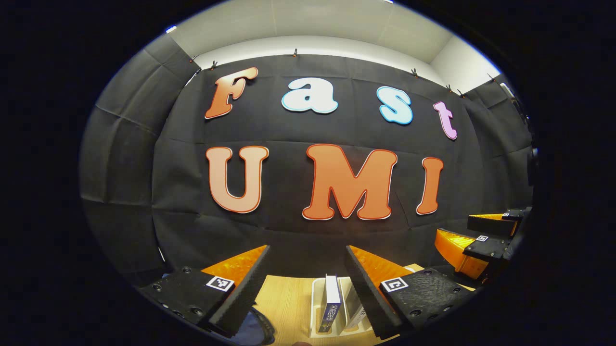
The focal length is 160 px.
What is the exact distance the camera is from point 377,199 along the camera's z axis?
0.55m

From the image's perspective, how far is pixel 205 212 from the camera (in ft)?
1.92

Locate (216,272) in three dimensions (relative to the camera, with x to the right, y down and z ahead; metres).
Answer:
(-0.061, 0.074, 0.071)

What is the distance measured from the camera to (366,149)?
563mm

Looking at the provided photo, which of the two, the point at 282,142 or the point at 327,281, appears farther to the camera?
the point at 282,142

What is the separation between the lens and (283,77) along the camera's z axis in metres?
0.59

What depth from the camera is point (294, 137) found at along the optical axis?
0.57m

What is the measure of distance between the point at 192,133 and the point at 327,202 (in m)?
0.73

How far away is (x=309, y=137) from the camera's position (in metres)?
0.57

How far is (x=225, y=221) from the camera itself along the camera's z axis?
584 millimetres

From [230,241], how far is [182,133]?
2.056 ft

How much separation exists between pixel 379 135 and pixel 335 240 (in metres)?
0.52

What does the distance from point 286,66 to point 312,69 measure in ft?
0.46

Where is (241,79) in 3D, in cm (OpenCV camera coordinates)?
(-33.8, -57.4, 59.5)

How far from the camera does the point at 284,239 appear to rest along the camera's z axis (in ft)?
1.89

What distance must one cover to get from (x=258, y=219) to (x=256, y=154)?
11.50 inches

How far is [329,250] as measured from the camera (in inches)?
22.69

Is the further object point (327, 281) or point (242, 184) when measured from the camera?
point (242, 184)

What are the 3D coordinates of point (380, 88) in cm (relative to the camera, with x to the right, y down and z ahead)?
(36.0, -49.0, 56.9)

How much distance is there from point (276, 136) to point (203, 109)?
0.47 meters
